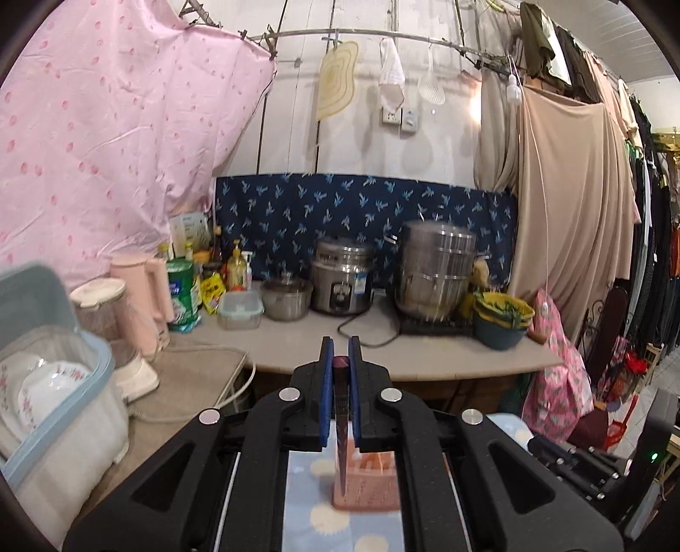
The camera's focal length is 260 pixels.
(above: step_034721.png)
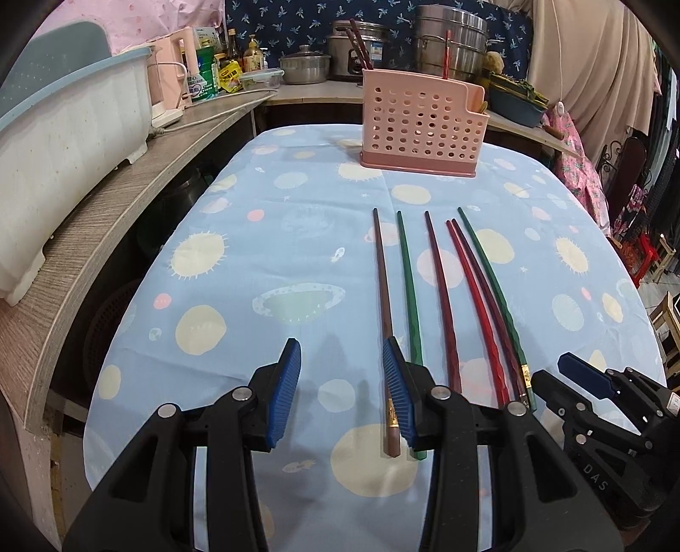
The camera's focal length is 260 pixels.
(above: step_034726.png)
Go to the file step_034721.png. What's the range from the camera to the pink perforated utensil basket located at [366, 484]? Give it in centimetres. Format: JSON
{"value_cm": 26.6}
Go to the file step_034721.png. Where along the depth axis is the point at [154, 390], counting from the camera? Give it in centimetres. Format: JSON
{"value_cm": 41.4}
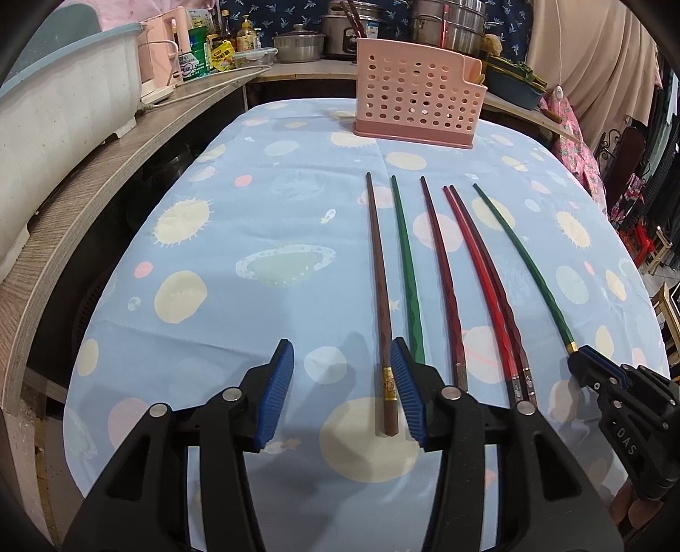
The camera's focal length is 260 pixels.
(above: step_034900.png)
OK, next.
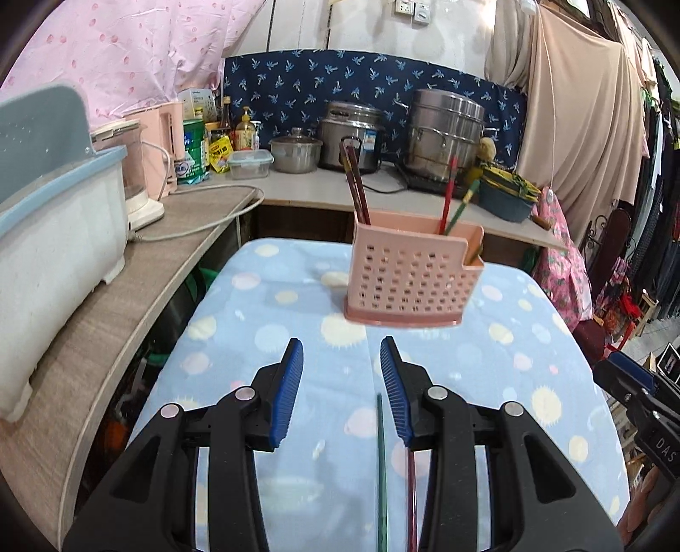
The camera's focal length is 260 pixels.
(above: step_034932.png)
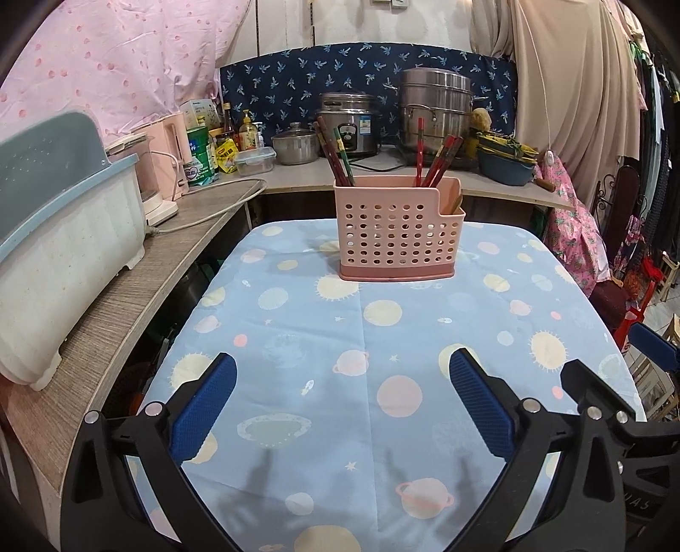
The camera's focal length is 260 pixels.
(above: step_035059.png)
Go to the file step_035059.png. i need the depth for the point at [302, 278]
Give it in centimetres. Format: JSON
{"value_cm": 41.0}
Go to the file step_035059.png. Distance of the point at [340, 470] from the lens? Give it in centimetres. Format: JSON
{"value_cm": 18.5}
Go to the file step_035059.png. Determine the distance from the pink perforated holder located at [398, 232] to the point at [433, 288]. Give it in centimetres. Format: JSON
{"value_cm": 10.2}
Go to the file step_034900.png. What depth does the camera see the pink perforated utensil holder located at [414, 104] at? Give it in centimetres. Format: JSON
{"value_cm": 28.6}
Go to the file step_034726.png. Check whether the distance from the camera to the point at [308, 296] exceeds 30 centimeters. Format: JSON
{"value": false}
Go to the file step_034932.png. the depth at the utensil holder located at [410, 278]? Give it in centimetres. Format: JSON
{"value_cm": 32.2}
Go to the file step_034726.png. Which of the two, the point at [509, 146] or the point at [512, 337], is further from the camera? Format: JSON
{"value": "point at [509, 146]"}
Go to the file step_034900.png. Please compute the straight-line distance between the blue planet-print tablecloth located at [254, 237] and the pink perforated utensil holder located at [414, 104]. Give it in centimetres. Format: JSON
{"value_cm": 27.3}
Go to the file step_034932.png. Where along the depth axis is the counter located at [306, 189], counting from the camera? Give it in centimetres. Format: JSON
{"value_cm": 71.3}
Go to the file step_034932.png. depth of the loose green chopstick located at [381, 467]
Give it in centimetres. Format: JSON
{"value_cm": 20.2}
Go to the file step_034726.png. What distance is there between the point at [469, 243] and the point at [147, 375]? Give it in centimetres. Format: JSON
{"value_cm": 32.9}
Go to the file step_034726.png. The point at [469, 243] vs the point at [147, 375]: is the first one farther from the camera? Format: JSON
{"value": true}
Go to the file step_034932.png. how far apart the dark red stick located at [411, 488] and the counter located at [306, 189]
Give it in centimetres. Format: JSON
{"value_cm": 71.5}
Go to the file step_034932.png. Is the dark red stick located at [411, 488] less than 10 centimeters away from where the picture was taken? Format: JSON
{"value": false}
